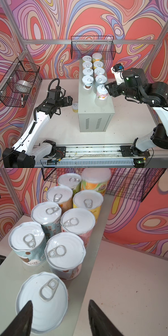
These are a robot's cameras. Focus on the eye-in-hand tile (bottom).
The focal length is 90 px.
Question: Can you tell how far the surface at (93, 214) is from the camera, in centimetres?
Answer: About 25.0 centimetres

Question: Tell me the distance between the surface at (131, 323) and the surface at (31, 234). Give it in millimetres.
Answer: About 580 millimetres

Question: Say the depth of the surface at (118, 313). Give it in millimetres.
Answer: About 523 millimetres

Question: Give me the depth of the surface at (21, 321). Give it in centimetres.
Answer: About 5.8 centimetres

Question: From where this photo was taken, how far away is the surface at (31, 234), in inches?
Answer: About 6.8 inches

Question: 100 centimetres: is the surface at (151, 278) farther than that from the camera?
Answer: No

